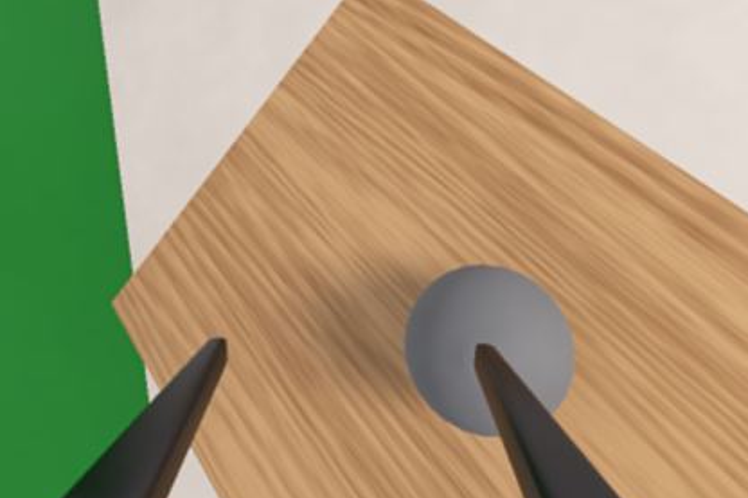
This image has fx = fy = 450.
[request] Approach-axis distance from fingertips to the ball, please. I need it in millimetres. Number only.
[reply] 55
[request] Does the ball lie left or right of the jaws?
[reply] right
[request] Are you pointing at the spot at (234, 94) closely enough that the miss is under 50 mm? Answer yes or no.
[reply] No
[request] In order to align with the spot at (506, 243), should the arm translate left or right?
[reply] right
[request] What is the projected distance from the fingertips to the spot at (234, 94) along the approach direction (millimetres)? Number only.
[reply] 237
